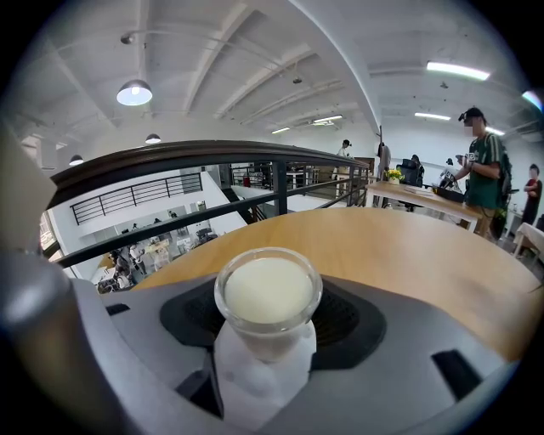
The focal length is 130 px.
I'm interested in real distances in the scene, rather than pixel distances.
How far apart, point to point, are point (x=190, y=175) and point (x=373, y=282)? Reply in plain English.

Going straight from point (x=190, y=175) to point (x=373, y=282) covers 666.6 cm.

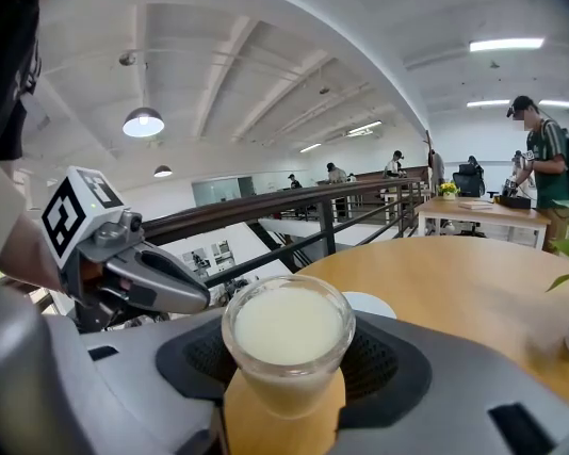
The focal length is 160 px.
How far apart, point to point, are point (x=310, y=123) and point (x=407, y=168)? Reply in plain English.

Going straight from point (x=310, y=123) to point (x=407, y=168) covers 383.3 cm.

